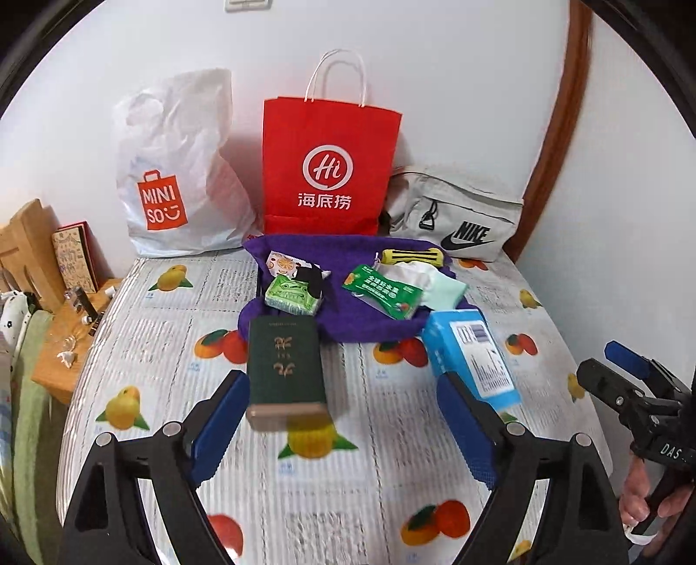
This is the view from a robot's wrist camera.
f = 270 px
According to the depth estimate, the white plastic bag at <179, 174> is 30.1 cm from the camera.
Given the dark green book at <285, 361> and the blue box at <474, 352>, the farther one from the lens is the blue box.
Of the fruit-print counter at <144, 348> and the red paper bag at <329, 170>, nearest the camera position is the fruit-print counter.
